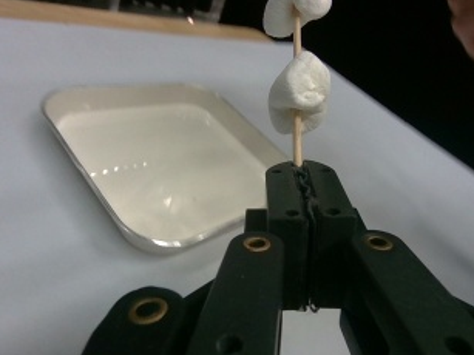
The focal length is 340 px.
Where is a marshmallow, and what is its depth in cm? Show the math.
Pixel: (300, 85)
Opposite edges: (269, 92), (328, 92)
Size in the image = 328 - 269 = 59 px
Real size ~ 2.6 cm
Distance from the camera = focal length * real size / size in the image = 340 * 2.6 / 59 = 15.0 cm
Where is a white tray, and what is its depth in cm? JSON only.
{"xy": [170, 156], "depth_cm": 25.1}
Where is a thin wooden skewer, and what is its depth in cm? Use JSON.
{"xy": [295, 13], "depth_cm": 15.3}
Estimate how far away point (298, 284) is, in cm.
8.2
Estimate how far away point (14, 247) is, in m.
0.16
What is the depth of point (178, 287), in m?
0.18
